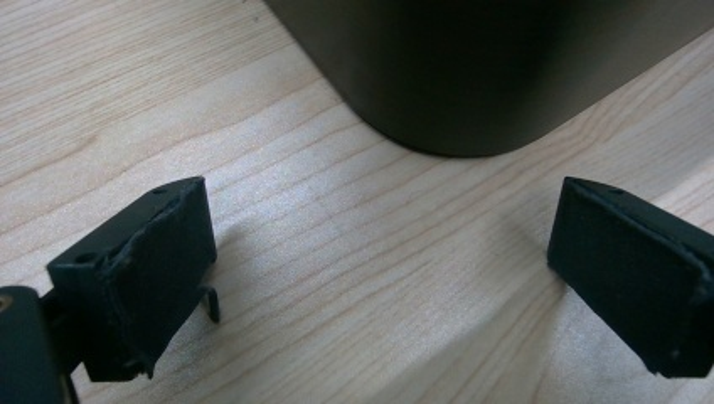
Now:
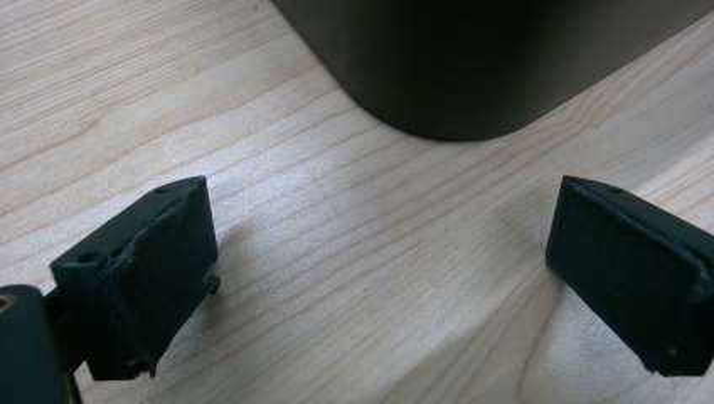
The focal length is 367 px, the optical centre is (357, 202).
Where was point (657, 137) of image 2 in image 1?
[667, 152]
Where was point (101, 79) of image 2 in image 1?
[99, 93]
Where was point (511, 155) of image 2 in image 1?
[518, 172]
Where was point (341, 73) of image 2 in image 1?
[344, 87]
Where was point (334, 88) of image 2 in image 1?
[337, 102]
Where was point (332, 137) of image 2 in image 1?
[335, 153]
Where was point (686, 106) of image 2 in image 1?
[696, 120]
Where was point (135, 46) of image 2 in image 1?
[133, 58]
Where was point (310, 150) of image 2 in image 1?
[313, 167]
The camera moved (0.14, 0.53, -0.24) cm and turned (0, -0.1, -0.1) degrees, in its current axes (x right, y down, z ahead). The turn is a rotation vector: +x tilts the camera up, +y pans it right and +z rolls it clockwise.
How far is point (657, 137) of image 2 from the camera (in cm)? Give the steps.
In image 1: (667, 152)
Lens distortion: small
Without the rotation = (667, 152) rotated by (0, 0.1, 0.1) degrees = (668, 152)
Shift in y = 152 - 137 = 15 px
Pixels from centre = 152 - 202 = -50 px
Depth = (focal length * move down - pixels from centre * move ahead) / shift = (367 * 0.53 - (-50) * (-0.24)) / 15 = (194.51 - 12) / 15 = 182.51 / 15 = 12.2 cm
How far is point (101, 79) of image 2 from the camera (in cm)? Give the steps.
In image 1: (99, 93)
Lens distortion: small
Without the rotation = (99, 93) rotated by (0, 0.1, 0.1) degrees = (100, 93)
Shift in y = 93 - 79 = 14 px
Pixels from centre = 93 - 202 = -109 px
Depth = (focal length * move down - pixels from centre * move ahead) / shift = (367 * 0.53 - (-109) * (-0.24)) / 14 = (194.51 - 26.16) / 14 = 168.35 / 14 = 12.0 cm
